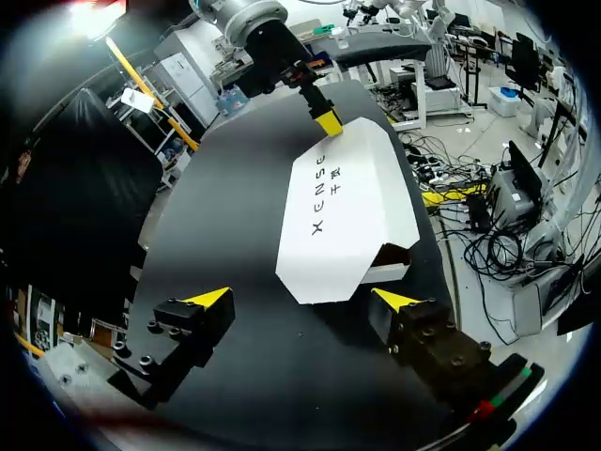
Prompt: Which is the more faraway one, the white box near x=347, y=211 or pixel x=155, y=144? Reply in plain English.
Response: Pixel x=155, y=144 is the farther one.

Prompt: Which is the more faraway one, pixel x=319, y=324 or pixel x=208, y=81? Reply in plain English.
Response: Pixel x=208, y=81 is the farther one.

Prompt: Which is the more faraway one, pixel x=176, y=102 or pixel x=348, y=280? Reply in plain English.
Response: Pixel x=176, y=102 is the farther one.

